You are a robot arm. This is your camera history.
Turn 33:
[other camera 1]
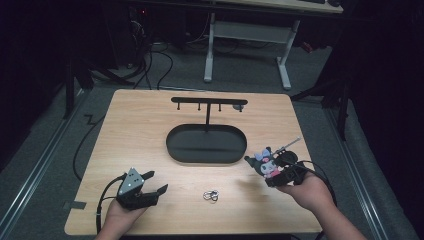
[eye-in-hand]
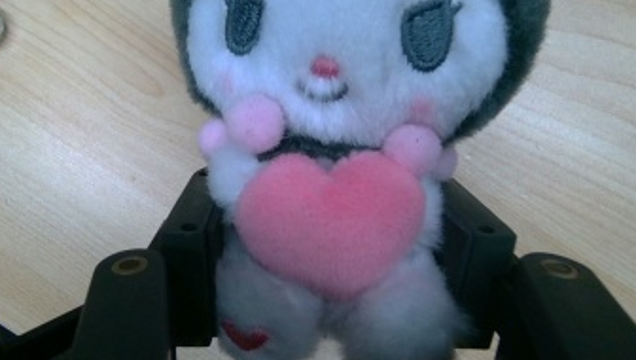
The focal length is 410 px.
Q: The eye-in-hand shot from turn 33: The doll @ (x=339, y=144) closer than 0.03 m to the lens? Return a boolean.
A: False
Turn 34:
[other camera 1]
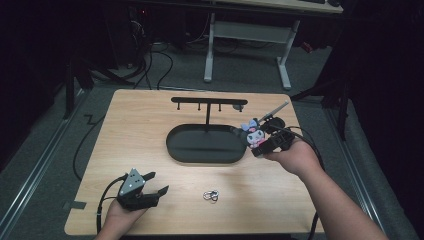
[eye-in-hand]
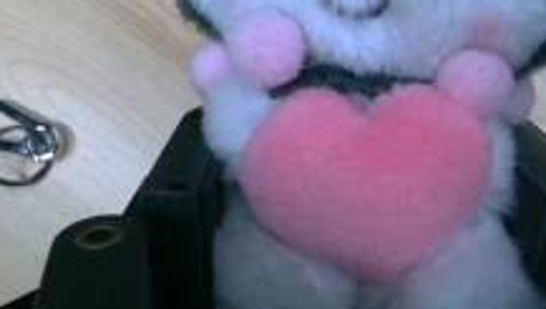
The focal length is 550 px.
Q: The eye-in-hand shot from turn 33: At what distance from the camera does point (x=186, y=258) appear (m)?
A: 0.074 m
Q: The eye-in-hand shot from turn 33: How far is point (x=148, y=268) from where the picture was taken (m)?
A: 0.067 m
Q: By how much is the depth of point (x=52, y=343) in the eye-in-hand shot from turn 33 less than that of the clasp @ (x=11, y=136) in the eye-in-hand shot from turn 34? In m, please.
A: 0.209 m
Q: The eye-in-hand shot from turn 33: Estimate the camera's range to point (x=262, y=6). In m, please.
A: 0.066 m
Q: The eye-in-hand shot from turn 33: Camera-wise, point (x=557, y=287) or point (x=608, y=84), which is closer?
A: Point (x=557, y=287)
